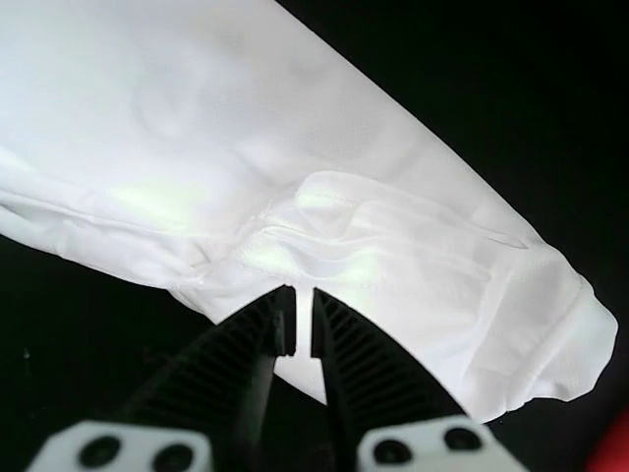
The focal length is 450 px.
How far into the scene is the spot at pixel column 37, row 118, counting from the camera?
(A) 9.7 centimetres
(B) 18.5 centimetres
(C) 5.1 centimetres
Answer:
B
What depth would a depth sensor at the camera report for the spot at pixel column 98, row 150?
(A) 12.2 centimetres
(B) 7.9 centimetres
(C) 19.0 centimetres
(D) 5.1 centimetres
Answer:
C
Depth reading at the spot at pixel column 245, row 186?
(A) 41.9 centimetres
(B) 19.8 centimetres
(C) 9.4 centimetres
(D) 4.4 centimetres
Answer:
B
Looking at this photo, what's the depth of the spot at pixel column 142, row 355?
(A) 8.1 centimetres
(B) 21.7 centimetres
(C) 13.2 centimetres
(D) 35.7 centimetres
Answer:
B
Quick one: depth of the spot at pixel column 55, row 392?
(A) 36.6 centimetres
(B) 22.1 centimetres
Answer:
B
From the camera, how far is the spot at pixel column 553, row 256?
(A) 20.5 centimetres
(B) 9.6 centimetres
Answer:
A
